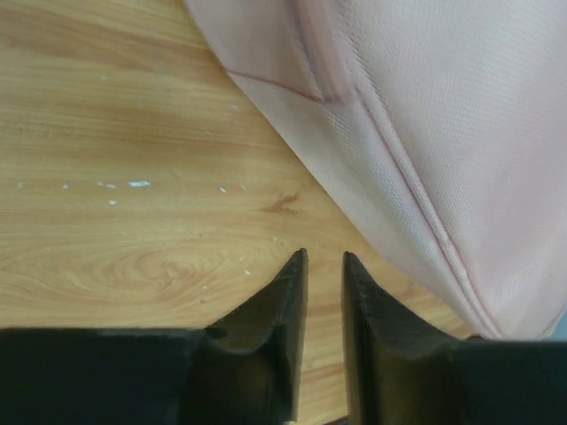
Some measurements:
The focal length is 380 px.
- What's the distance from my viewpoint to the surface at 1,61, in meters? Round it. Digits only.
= 0.14
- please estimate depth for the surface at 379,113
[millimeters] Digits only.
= 118
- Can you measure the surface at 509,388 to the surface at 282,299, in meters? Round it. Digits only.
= 0.07
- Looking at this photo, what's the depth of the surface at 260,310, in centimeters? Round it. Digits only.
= 9
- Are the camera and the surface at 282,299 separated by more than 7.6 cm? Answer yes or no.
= Yes.
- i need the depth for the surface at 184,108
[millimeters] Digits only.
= 172
